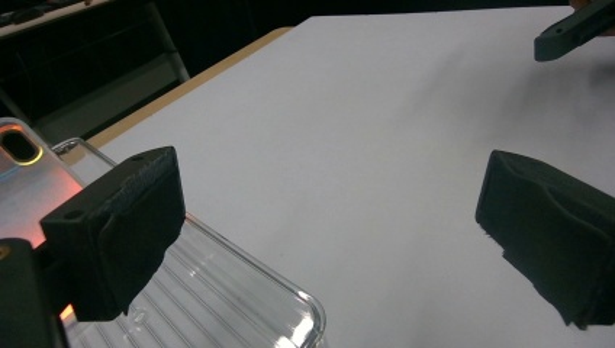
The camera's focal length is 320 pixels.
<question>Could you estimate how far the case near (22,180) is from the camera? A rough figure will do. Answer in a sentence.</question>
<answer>Measured from the camera, the case near (22,180) is 22 centimetres away.</answer>
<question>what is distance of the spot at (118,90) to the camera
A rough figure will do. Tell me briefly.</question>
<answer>The depth of the spot at (118,90) is 155 centimetres.</answer>
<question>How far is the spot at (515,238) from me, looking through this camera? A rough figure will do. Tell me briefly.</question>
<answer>The spot at (515,238) is at a depth of 8 centimetres.</answer>
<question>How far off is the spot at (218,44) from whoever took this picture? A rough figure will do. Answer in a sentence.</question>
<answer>As far as I can tell, the spot at (218,44) is 234 centimetres from the camera.</answer>
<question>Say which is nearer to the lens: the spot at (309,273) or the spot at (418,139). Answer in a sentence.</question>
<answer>Between the spot at (309,273) and the spot at (418,139), the one that comes first in depth is the spot at (309,273).</answer>
